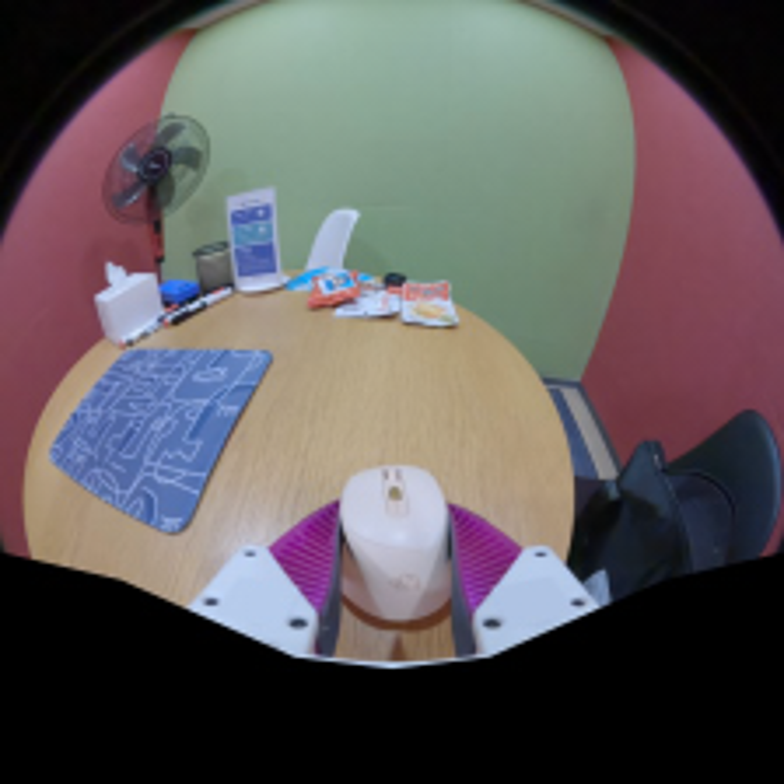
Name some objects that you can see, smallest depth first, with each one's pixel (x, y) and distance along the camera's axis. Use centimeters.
- blue sign stand: [253, 236], 46.6 cm
- snack packet: [330, 288], 47.1 cm
- snack packet: [372, 302], 47.2 cm
- snack packet: [421, 302], 48.8 cm
- snack packet: [302, 281], 56.0 cm
- white chair: [334, 236], 88.9 cm

